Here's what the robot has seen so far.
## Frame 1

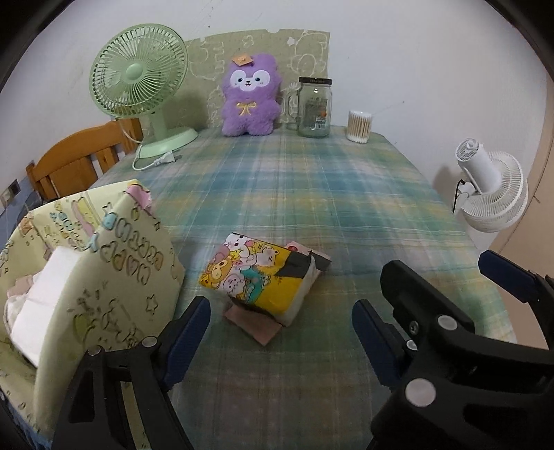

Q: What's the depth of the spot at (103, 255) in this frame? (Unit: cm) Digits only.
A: 7.5
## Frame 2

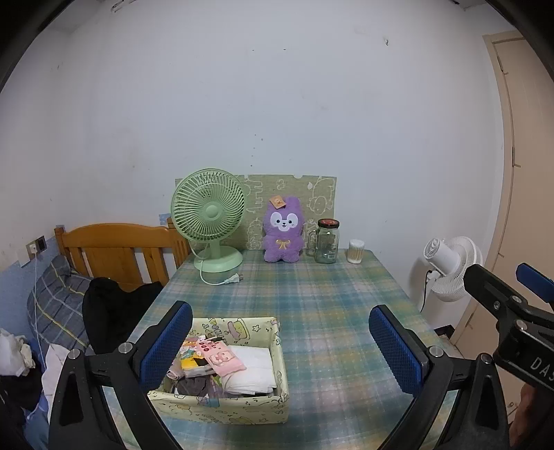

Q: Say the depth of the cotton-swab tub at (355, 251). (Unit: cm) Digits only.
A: 70.0
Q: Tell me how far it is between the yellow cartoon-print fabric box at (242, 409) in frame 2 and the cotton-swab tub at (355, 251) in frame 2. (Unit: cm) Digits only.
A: 61.2
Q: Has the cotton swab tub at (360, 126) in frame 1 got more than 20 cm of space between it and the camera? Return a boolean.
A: True
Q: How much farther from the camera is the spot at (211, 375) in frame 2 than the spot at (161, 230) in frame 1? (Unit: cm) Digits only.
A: 13.4
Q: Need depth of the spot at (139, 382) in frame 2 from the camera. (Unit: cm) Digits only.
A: 5.3
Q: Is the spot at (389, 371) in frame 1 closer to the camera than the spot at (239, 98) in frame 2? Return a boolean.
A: True
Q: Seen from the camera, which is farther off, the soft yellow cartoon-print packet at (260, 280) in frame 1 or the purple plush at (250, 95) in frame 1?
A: purple plush
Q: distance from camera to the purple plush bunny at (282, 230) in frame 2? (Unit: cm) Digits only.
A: 69.4
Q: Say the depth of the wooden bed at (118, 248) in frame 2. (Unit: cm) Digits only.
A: 77.5
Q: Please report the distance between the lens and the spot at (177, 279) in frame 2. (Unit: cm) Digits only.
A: 60.6
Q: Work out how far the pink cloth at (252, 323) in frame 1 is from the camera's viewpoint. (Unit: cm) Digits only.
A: 14.3
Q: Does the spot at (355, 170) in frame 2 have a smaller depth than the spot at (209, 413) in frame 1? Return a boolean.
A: False
